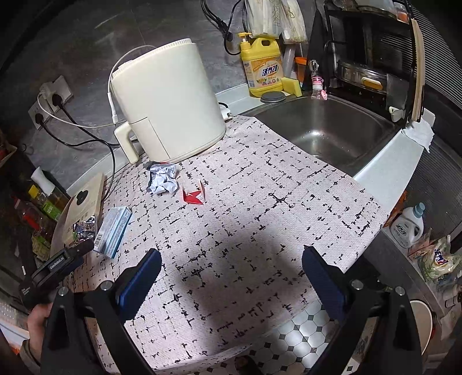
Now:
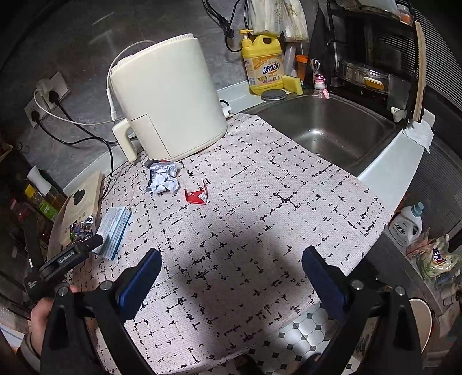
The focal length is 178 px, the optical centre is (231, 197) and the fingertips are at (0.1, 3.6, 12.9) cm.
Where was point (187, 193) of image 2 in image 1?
[185, 193]
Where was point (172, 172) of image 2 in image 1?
[171, 173]
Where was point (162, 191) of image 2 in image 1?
[161, 192]
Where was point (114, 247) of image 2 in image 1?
[115, 245]
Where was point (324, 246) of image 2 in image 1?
[317, 245]
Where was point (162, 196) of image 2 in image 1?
[162, 196]
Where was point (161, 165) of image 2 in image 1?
[161, 166]
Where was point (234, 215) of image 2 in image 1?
[230, 215]
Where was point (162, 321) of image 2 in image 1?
[158, 316]
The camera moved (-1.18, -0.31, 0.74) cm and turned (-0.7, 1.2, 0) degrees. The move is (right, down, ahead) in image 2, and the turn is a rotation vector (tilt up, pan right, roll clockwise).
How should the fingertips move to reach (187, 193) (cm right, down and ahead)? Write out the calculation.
Same point in image 1: (185, 193)
Lens distortion: small
Corrected for the turn = (185, 193) rotated by (0.7, -1.2, 0) degrees = (181, 191)
Parallax in x = 181 - 187 = -6 px, too small to triangulate
Depth by eye ≈ 31.1 cm
Right of the camera ≈ -7.8 cm
Down from the camera ≈ -0.8 cm
Offset = (right, down, depth) - fingertips = (-7.8, -0.8, 31.1) - (0.1, 3.6, 12.9) = (-7.9, -4.4, 18.2) cm
If I closed now, would that point be between the fingertips? no
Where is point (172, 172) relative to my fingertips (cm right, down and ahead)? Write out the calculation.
Same point in image 1: (171, 173)
Lens distortion: small
Corrected for the turn = (171, 173) rotated by (0.7, -1.2, 0) degrees = (167, 171)
Parallax in x = 167 - 172 = -5 px, too small to triangulate
Depth by eye ≈ 33.3 cm
Right of the camera ≈ -11.5 cm
Down from the camera ≈ -4.9 cm
Offset = (right, down, depth) - fingertips = (-11.5, -4.9, 33.3) - (0.1, 3.6, 12.9) = (-11.6, -8.5, 20.4) cm
If I closed now, would that point be between the fingertips? no
